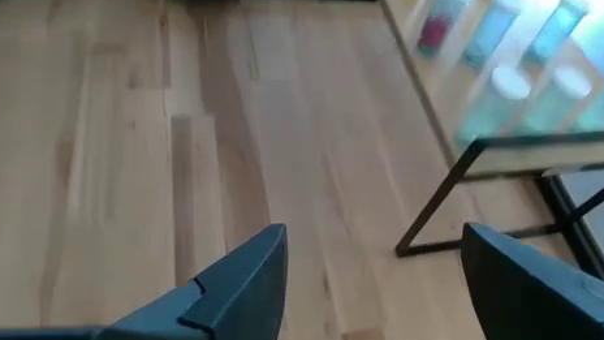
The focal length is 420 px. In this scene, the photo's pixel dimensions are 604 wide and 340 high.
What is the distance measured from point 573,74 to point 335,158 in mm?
243

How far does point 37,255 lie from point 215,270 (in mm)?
352

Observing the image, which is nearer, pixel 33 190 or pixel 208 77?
pixel 33 190

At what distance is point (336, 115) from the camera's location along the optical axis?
0.49 metres

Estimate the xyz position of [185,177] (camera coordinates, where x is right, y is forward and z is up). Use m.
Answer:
(-0.112, 0.422, -0.008)

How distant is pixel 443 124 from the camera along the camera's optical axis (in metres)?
0.31

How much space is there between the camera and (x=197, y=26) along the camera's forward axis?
21.32 inches

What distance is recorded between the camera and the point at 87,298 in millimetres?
351

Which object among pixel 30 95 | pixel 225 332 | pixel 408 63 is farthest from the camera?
pixel 30 95

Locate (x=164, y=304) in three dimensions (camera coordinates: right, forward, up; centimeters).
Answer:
(-2.1, 6.7, -2.1)

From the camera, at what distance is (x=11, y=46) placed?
480 millimetres

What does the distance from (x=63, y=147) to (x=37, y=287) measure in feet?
0.44

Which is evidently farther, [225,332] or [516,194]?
[516,194]

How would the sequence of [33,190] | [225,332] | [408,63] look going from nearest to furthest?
[225,332]
[408,63]
[33,190]

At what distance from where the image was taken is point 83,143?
42.8cm

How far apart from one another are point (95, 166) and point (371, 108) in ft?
0.99

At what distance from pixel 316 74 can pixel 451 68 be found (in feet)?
0.69

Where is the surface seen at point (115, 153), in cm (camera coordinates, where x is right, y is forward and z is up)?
(-18.0, 42.6, 1.7)

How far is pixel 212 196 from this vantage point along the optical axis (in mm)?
416

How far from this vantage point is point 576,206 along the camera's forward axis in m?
0.44

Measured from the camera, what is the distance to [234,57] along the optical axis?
1.710 feet

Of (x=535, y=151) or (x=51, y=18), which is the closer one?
(x=535, y=151)

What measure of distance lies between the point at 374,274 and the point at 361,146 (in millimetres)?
149
